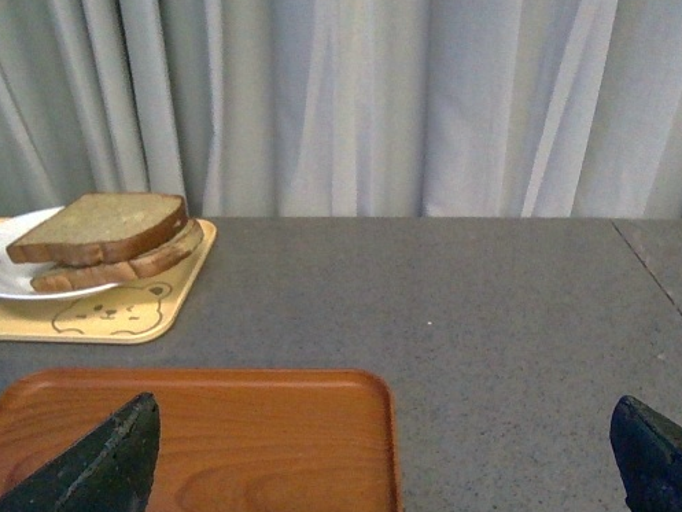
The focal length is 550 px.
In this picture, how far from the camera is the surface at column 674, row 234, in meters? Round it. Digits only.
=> 0.66
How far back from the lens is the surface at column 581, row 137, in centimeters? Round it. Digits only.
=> 61
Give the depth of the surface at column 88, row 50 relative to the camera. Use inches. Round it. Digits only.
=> 24
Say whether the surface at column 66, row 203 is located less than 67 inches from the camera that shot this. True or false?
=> true
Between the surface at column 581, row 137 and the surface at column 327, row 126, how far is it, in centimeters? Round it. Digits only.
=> 28
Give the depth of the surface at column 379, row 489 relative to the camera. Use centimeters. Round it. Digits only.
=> 35
